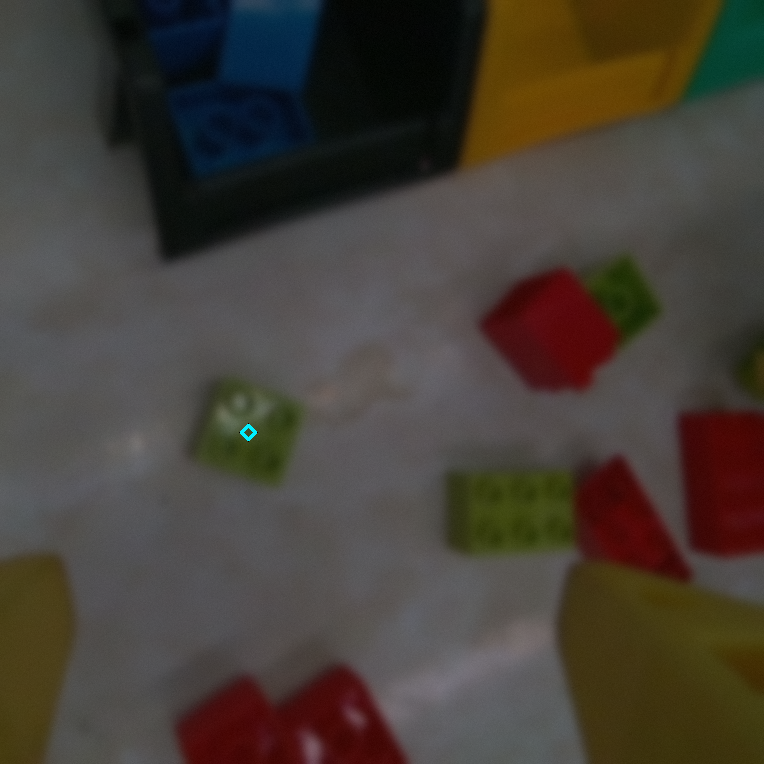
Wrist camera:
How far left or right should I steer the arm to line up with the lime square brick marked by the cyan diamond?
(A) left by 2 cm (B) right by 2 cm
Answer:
(A) left by 2 cm
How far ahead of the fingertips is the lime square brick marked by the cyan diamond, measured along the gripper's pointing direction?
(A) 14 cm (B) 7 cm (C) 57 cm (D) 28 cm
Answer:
(A) 14 cm
